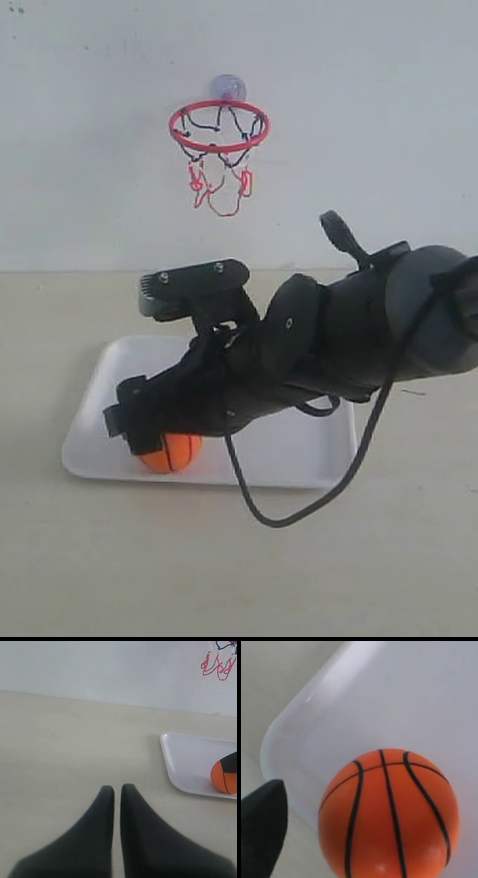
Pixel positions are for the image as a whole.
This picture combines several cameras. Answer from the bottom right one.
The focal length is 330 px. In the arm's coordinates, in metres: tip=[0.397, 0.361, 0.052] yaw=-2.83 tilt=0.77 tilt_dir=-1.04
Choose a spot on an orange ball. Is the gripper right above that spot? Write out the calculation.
Orange ball: pixel (389, 819)
Going straight down, the gripper lands at: (405, 803)
Error right in the image ≈ -0.005 m
Error up in the image ≈ -0.006 m
Image right, in the arm's axes = (cos(yaw), sin(yaw)) = (cos(-2.83), sin(-2.83)) = (-0.952, -0.307)
Image up, in the arm's axes = (-sin(yaw), cos(yaw)) = (0.307, -0.952)
Move = error right · image right + error up · image up = -0.005 · (-0.952, -0.307) + (-0.006) · (0.307, -0.952) = (0.003, 0.007) m
New position = tip + move = (0.397, 0.361) + (0.003, 0.007) = (0.400, 0.368) m
Distance to move = √(0.003² + 0.007²) = 0.008 m
Lined up (within 0.02 m)? 0.008 < 0.02, so yes
